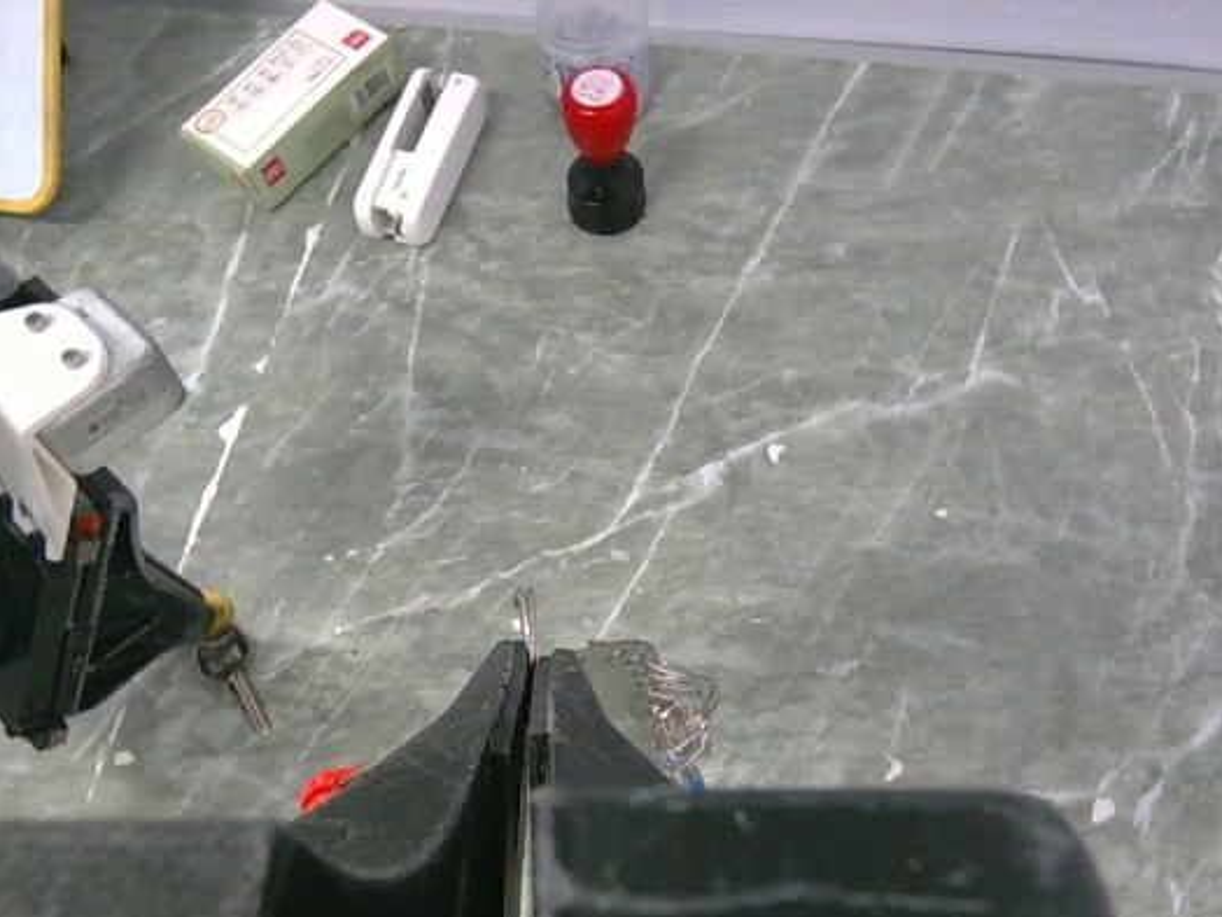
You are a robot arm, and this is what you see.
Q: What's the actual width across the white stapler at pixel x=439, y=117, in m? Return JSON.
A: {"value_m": 0.043}
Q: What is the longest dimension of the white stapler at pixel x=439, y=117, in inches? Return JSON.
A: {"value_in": 3.9}
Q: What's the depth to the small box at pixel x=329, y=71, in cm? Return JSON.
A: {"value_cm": 48.7}
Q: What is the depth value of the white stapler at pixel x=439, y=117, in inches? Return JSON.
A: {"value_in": 18.8}
